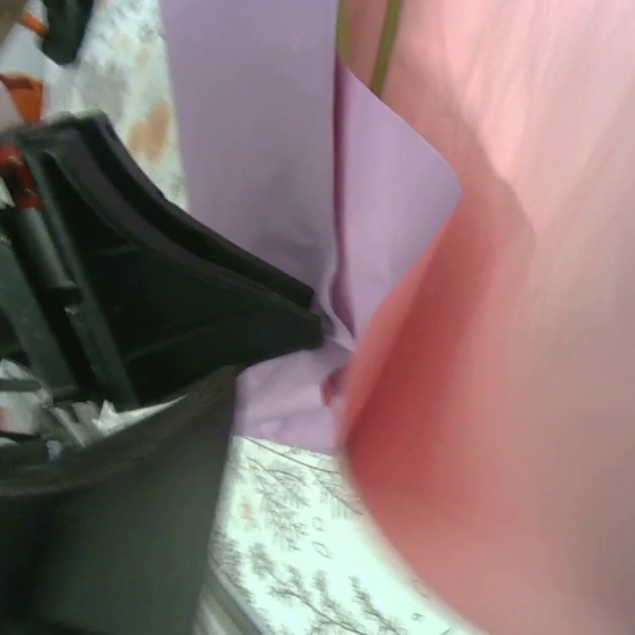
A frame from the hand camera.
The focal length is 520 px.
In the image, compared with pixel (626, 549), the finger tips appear higher.
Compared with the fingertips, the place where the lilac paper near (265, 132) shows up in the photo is higher.
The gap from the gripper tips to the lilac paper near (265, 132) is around 15.4 centimeters.
